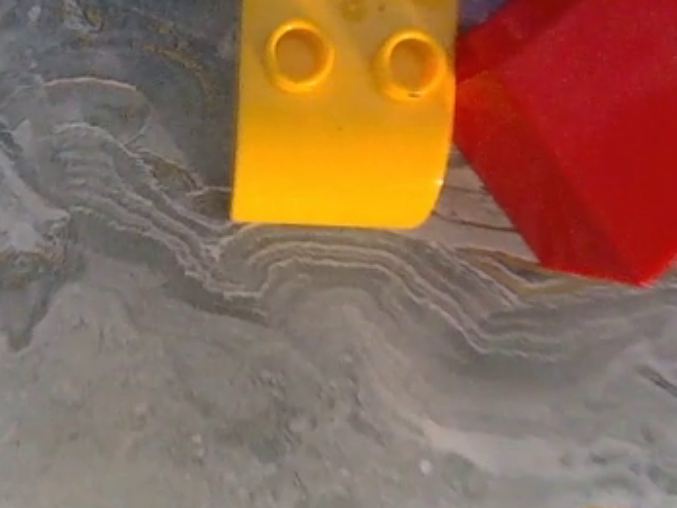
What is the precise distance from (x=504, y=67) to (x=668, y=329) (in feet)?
0.229

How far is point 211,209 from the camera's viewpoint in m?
0.127

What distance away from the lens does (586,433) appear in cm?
14.3

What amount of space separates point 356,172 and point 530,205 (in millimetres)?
31

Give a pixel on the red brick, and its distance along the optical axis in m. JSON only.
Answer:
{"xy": [615, 113], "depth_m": 0.106}

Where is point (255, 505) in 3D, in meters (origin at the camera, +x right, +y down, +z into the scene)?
(-0.014, 0.044, 0.132)

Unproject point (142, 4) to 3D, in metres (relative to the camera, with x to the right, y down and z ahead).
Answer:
(-0.032, -0.040, 0.123)

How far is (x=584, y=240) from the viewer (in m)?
0.116

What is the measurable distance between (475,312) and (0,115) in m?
0.086

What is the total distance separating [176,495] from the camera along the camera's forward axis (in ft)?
0.424

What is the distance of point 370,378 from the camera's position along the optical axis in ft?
0.441

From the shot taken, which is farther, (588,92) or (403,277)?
(403,277)

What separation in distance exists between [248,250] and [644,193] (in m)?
0.063

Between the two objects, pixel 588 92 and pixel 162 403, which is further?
pixel 162 403

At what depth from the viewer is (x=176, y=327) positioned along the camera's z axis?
0.418ft

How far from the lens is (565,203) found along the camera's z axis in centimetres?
11.2

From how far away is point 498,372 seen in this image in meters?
0.139
